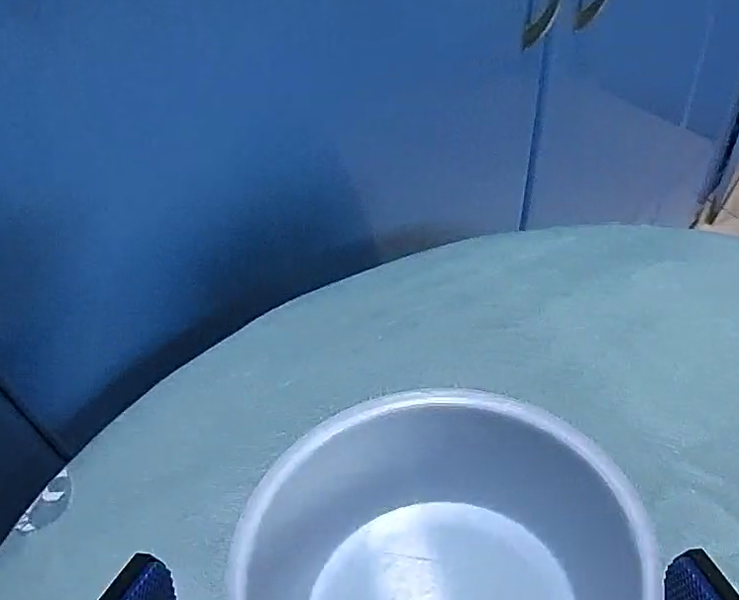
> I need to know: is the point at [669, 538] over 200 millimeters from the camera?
no
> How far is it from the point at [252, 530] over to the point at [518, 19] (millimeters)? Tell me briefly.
333 millimeters or so.
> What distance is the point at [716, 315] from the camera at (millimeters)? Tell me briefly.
The depth is 209 millimeters.
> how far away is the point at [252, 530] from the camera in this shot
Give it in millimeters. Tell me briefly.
It's 111 millimeters away.
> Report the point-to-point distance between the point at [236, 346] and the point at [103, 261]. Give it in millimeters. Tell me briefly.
Around 67 millimeters.
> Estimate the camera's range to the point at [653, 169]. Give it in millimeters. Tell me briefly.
Looks like 699 millimeters.
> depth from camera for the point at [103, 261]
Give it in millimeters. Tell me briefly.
Depth: 226 millimeters.
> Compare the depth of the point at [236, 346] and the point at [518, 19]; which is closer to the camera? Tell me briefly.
It looks like the point at [236, 346] is nearer.
